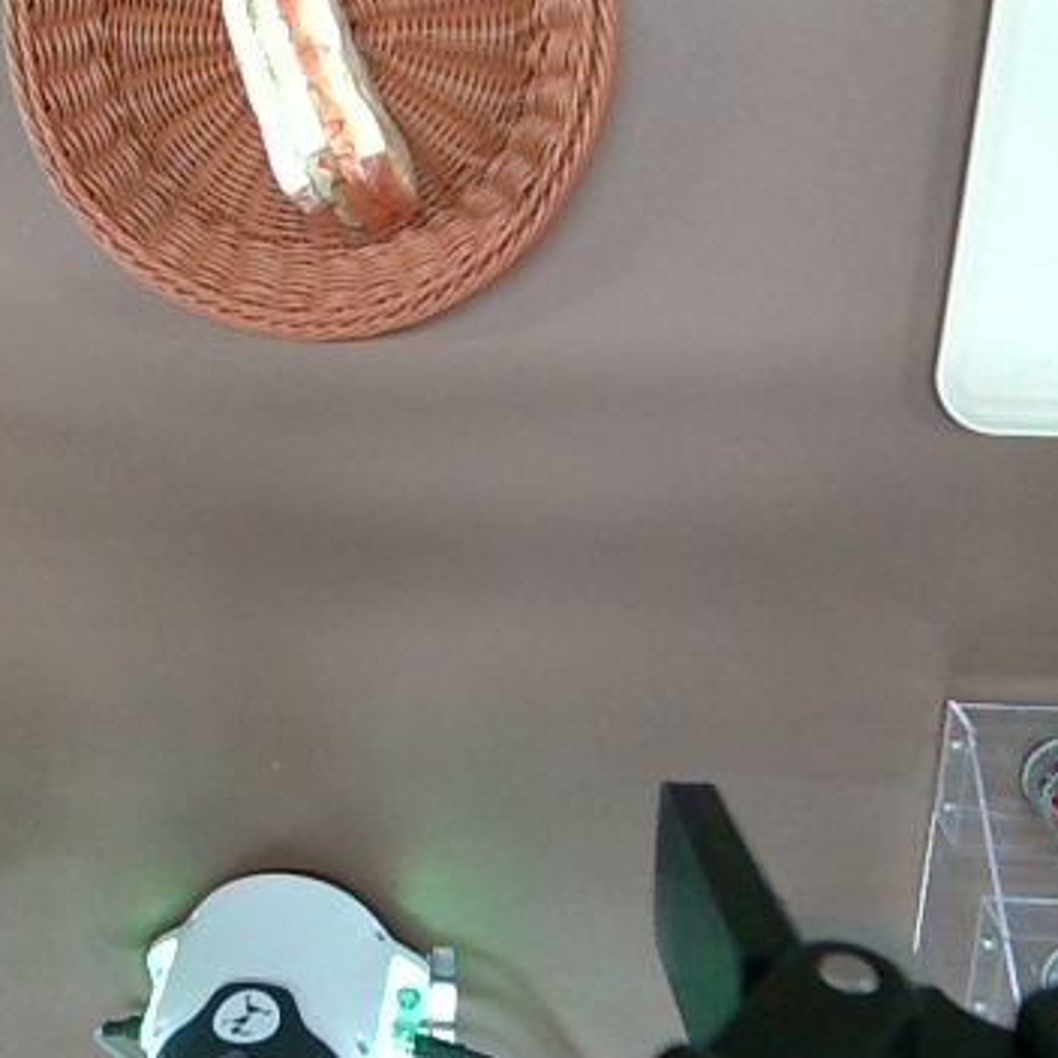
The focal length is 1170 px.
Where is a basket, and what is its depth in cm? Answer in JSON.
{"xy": [139, 82], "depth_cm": 60.5}
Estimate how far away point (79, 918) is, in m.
0.78
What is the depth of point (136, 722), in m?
0.73
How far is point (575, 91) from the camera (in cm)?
54.5
